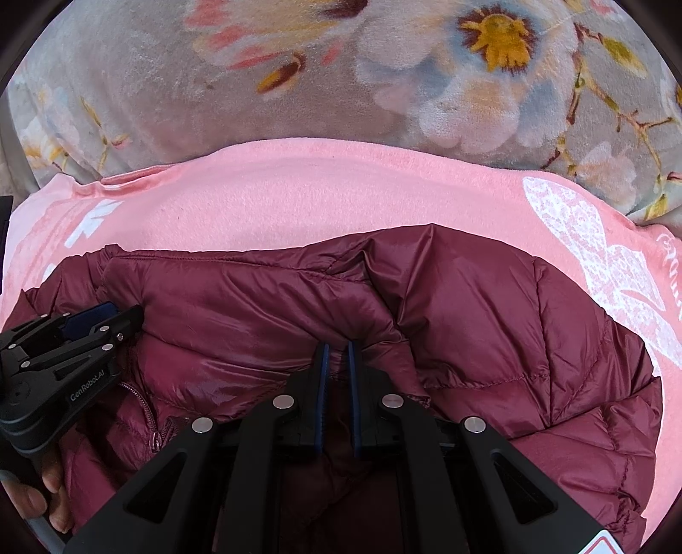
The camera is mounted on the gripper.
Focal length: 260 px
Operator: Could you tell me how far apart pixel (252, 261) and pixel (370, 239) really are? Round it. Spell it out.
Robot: Six centimetres
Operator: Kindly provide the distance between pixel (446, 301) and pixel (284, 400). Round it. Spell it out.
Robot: Seven centimetres
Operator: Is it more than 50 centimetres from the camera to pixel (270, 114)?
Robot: Nope
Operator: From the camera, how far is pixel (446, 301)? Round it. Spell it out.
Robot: Ten centimetres
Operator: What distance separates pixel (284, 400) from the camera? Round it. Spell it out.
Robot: Seven centimetres
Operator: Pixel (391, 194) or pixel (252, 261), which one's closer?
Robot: Pixel (252, 261)
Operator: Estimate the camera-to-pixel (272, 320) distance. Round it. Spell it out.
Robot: Twelve centimetres
